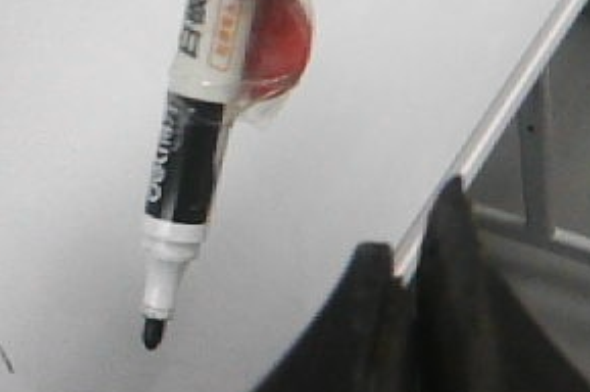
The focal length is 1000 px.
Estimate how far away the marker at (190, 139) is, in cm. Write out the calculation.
Real size ≈ 1.4 cm
Opposite edges: (160, 134), (224, 146)
Size in pixels = √((224 - 160)² + (146 - 134)²) = 65 px
Depth = focal length · real size / size in pixels = 1000 · 1.4 / 65 = 21.5 cm
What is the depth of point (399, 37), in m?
0.55
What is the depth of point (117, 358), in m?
0.42
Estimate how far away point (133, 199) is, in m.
0.43
